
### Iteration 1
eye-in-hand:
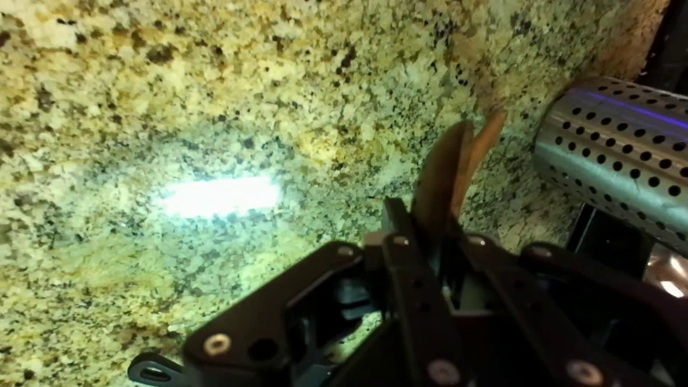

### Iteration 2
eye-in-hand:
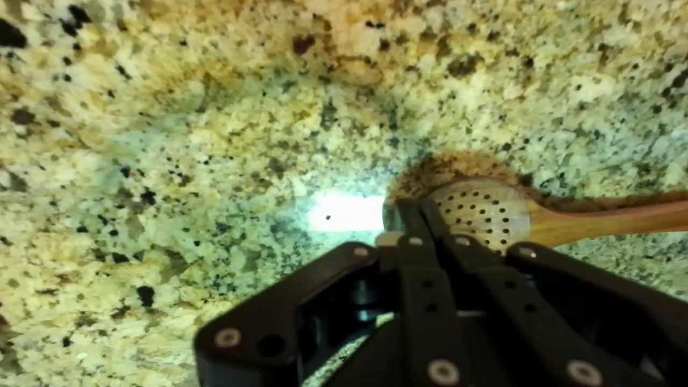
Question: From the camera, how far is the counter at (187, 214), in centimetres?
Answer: Along the camera's viewing axis, the counter at (187, 214) is 21.4 centimeters out.

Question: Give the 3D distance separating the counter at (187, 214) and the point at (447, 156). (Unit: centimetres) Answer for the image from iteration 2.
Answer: The segment joining the counter at (187, 214) and the point at (447, 156) has a length of 14.5 centimeters.

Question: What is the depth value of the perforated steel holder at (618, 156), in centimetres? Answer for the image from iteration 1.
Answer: The distance between the lens and the perforated steel holder at (618, 156) is 32.8 centimeters.

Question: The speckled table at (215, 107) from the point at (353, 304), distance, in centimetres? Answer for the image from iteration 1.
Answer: The speckled table at (215, 107) and the point at (353, 304) sit about 20.4 centimeters from each other.

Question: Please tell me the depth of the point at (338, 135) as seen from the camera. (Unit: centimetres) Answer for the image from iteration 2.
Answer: The point at (338, 135) has a depth from the camera of 20.4 centimeters.

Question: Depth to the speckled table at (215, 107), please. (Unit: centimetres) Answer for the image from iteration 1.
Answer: The speckled table at (215, 107) appears at a camera distance of 27.3 centimeters.

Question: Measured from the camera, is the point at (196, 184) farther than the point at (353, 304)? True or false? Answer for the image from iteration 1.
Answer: true

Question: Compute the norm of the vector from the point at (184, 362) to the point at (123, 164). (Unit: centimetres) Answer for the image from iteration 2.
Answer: A string stretched from the point at (184, 362) to the point at (123, 164) would measure 14.2 centimeters.

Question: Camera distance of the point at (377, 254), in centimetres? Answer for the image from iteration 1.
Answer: Seen from the camera, the point at (377, 254) lies at a depth of 12.3 centimeters.

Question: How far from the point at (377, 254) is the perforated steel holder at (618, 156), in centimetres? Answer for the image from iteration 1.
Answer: The distance of the perforated steel holder at (618, 156) from the point at (377, 254) is about 30.2 centimeters.

